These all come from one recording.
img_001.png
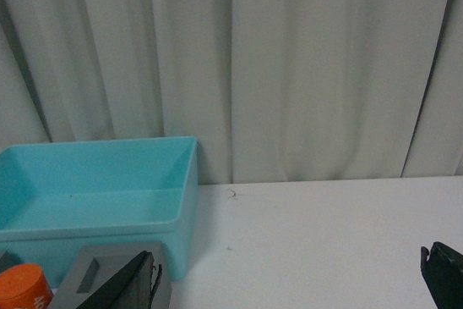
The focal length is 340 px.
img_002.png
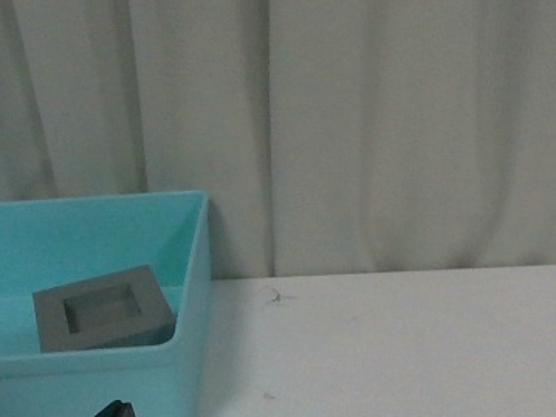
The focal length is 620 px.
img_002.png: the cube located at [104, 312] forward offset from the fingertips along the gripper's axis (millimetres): 305
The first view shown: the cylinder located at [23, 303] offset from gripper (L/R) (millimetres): 227 left
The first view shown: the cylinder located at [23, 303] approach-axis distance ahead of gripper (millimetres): 142
